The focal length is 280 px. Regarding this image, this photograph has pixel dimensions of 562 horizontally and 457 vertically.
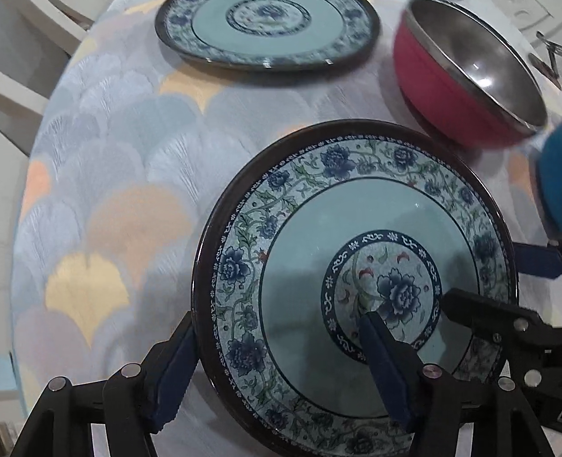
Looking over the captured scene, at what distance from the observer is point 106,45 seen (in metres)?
0.152

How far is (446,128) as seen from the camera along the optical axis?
133 millimetres

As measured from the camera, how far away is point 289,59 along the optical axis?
14.6 cm

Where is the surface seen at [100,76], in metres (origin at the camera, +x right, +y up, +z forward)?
(-0.127, 0.110, 0.142)

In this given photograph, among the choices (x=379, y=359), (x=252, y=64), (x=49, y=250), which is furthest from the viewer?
(x=252, y=64)

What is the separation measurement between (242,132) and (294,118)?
31 millimetres

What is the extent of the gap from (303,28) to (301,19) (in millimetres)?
13

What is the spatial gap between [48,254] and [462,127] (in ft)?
0.782

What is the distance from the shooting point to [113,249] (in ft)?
0.388

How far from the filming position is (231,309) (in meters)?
0.105

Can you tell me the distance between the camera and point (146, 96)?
5.56 inches

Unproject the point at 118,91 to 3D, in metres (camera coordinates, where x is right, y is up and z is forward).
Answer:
(-0.104, 0.091, 0.139)

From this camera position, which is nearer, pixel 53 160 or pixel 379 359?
pixel 379 359

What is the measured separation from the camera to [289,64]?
5.58 inches

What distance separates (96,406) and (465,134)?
0.204 metres

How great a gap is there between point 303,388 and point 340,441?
33 millimetres

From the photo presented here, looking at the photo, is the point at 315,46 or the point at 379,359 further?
the point at 315,46

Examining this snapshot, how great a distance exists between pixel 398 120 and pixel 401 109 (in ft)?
0.039

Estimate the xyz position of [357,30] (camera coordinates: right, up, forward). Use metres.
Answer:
(0.056, 0.147, 0.159)

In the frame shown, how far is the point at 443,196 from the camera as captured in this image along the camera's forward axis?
0.127 m

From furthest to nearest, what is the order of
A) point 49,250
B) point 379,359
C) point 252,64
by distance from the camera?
point 252,64 → point 49,250 → point 379,359

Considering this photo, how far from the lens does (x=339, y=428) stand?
0.097m
